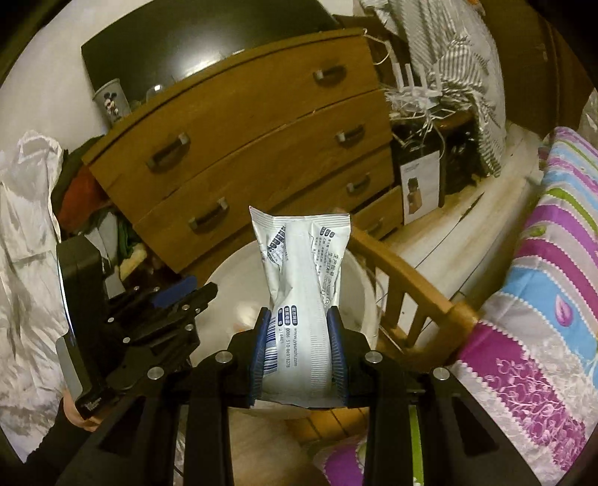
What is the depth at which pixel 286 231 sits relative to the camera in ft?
0.480

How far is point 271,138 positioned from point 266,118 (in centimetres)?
4.9

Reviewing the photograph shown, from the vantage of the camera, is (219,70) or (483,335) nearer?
(483,335)

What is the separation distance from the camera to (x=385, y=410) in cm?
5.0

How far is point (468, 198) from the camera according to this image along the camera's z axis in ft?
2.874

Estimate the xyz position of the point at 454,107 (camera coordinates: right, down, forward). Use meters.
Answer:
(0.688, -0.658, 0.677)

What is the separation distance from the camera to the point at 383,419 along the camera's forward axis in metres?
0.047

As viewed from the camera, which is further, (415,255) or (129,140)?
(415,255)

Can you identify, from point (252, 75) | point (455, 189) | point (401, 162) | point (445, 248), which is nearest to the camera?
point (252, 75)

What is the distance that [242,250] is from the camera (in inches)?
13.15

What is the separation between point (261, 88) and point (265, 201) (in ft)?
0.912

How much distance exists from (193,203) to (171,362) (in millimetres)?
417

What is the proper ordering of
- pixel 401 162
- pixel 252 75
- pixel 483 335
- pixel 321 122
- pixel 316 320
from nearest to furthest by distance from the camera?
pixel 316 320 → pixel 483 335 → pixel 252 75 → pixel 321 122 → pixel 401 162

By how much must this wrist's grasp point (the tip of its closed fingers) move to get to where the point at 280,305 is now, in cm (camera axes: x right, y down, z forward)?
(-1.0, -1.1, -1.3)

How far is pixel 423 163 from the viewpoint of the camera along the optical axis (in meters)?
0.724

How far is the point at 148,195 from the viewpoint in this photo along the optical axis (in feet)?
1.329

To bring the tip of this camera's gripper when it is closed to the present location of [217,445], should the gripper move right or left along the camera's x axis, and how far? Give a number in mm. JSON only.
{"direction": "left", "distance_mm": 21}

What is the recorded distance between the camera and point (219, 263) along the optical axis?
605mm

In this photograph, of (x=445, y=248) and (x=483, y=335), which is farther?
(x=445, y=248)

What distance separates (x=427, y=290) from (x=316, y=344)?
7.07 inches

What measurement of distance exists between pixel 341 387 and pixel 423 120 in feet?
2.995

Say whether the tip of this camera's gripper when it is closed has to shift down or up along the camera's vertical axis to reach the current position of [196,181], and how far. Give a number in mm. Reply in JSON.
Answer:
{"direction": "up", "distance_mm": 198}

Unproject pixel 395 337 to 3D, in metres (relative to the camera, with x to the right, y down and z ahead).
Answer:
(0.173, 0.144, 0.365)

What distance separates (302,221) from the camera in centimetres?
15.3

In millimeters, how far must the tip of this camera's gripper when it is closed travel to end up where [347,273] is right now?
157

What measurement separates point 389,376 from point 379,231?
84.2 cm

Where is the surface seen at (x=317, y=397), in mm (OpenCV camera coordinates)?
(8, 60, 84)
